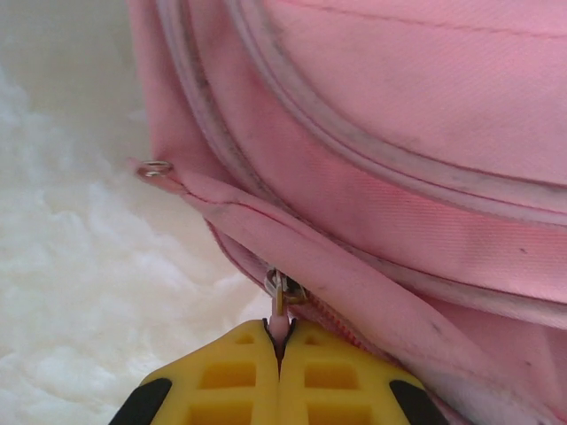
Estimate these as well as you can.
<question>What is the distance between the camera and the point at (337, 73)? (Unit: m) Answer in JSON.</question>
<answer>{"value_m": 0.123}</answer>
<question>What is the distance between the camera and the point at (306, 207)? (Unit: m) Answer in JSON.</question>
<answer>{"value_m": 0.129}</answer>
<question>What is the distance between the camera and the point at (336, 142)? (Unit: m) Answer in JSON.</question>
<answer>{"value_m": 0.125}</answer>
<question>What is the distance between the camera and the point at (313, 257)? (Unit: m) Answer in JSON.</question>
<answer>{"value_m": 0.094}</answer>
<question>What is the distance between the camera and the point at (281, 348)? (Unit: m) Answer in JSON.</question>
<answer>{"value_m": 0.083}</answer>
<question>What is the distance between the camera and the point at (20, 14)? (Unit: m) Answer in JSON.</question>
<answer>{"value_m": 0.136}</answer>
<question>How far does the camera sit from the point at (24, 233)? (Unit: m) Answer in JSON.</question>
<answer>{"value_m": 0.156}</answer>
